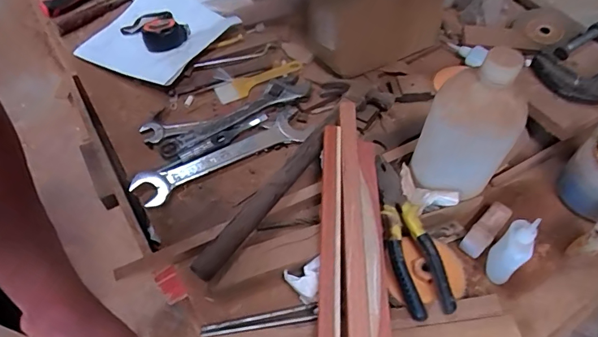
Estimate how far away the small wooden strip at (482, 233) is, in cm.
50.6
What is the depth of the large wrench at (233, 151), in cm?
57.1
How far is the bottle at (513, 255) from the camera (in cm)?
45.9
